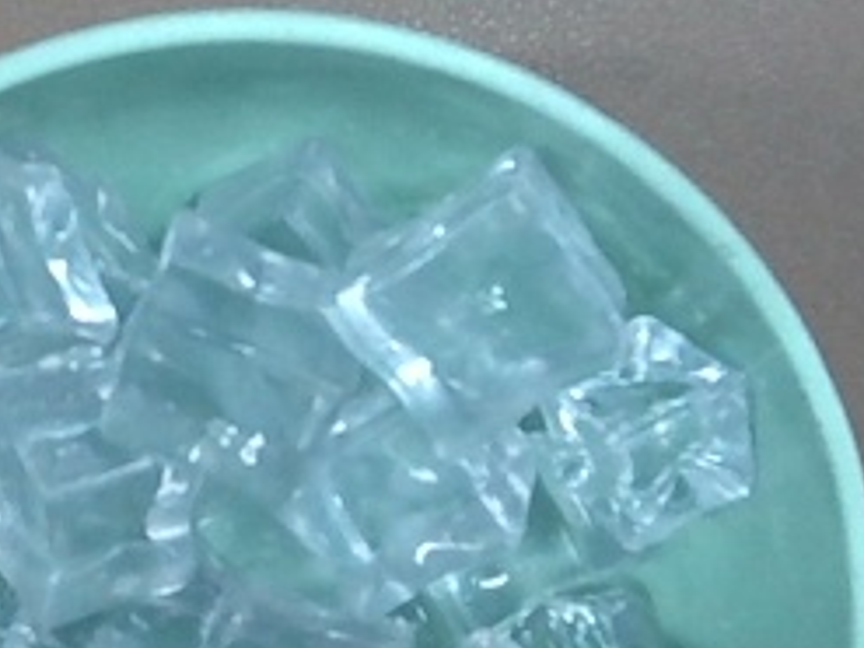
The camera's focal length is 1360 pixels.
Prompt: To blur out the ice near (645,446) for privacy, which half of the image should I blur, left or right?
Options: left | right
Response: right

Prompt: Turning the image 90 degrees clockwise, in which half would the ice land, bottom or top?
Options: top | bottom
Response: bottom

